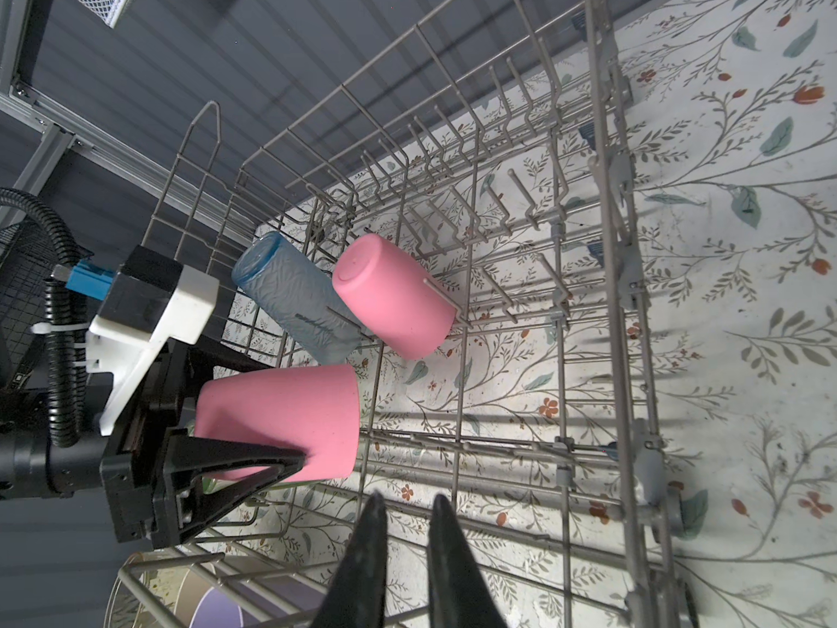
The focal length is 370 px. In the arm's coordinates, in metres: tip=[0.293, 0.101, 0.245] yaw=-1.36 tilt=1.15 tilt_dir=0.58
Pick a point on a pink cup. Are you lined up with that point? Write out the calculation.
Pink cup: pixel (377, 279)
Going straight down, the gripper lands at: (613, 530)
Offset right in the picture ≈ -0.104 m
Offset up in the picture ≈ 0.168 m
Picture right, in the arm's axes = (cos(yaw), sin(yaw)) = (cos(-1.36), sin(-1.36)) = (0.209, -0.978)
Picture up, in the arm's axes = (-sin(yaw), cos(yaw)) = (0.978, 0.209)
Move = offset right × picture right + offset up × picture up = -0.104 × (0.209, -0.978) + 0.168 × (0.978, 0.209) = (0.143, 0.137) m
Goal = tip + move = (0.293, 0.101) + (0.143, 0.137) = (0.436, 0.238) m
Distance to move = √(0.143² + 0.137²) = 0.198 m
Lined up (within 0.02 m)? 0.198 ≥ 0.02, so no
